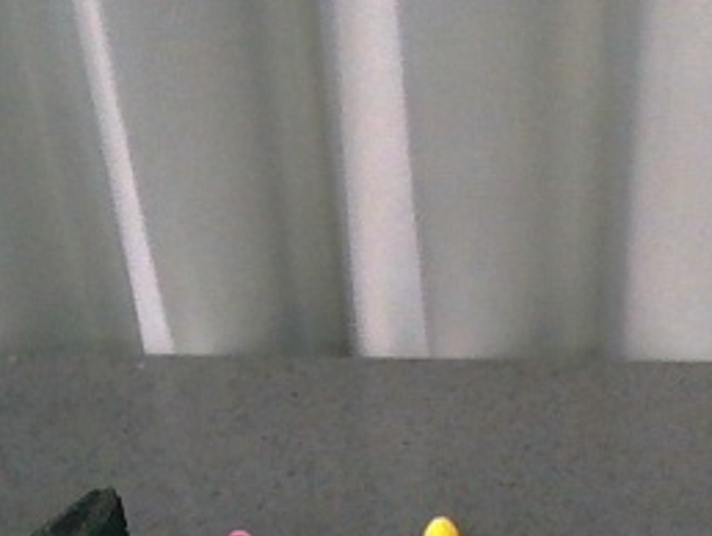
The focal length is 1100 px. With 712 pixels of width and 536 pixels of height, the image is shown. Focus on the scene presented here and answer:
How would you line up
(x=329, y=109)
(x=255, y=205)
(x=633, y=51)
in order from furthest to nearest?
(x=255, y=205) > (x=329, y=109) > (x=633, y=51)

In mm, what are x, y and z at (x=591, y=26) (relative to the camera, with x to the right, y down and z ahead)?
(127, -129, 580)

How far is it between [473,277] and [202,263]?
160mm

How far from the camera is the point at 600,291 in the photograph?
66.4cm

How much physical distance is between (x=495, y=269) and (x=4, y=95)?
0.30 meters

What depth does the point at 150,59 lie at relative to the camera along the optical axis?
59.4cm

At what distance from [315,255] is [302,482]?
0.17 metres

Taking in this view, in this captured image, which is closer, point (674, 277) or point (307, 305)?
point (674, 277)

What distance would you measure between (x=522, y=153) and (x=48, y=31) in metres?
0.27

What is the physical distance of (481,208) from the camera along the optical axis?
0.62 m

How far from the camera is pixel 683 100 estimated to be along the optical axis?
0.56 m

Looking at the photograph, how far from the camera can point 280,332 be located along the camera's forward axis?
0.71 metres

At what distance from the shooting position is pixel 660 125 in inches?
22.56

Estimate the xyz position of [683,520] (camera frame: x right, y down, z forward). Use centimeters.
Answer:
(15.6, 12.1, 51.0)

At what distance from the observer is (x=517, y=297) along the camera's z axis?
25.85 inches

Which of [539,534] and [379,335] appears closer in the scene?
[539,534]

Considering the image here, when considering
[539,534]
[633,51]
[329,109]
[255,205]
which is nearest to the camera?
[539,534]

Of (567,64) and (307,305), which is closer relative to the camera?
(567,64)

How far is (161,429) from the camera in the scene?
61.5 cm

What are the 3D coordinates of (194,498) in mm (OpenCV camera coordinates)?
(-79, 115, 559)

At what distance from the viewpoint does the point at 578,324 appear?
682 mm

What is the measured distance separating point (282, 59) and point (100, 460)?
0.780ft

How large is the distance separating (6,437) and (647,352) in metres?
0.37
